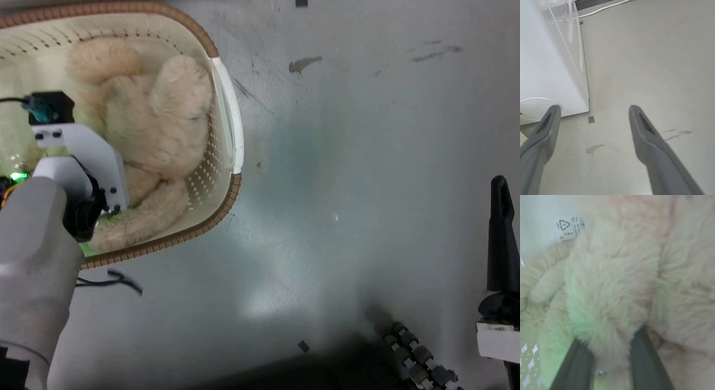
Give me the depth of the point at (628,150). Give it in mm. 414
Judging by depth only, is the point at (651,145) nearer to the viewer than the point at (680,26)? (Y/N) Y
What's the depth of the point at (551,13) in this frame in mm? 257
i need the depth for the point at (676,8)
Give it in mm. 657
What is the depth value of the point at (600,57) in mm? 577
Depth of the point at (674,58) from the viewer in mm? 542
